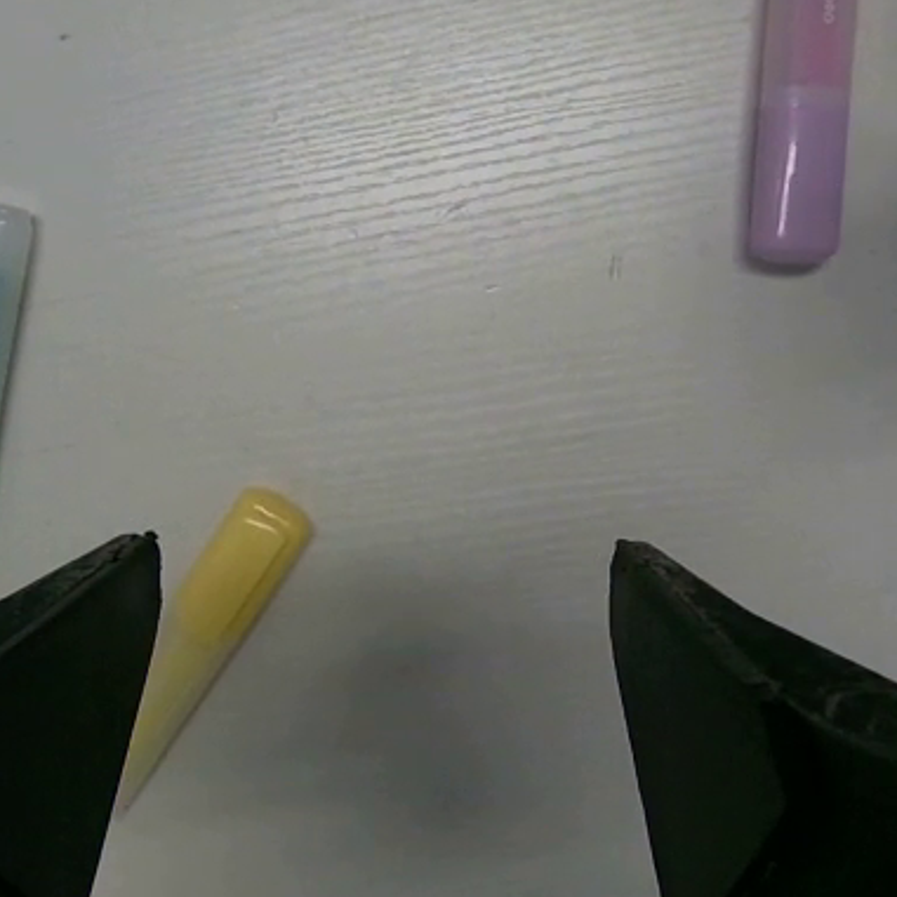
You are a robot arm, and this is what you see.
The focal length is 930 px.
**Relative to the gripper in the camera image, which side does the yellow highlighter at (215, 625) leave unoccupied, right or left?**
right

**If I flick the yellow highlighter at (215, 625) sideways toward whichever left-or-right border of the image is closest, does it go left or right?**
left

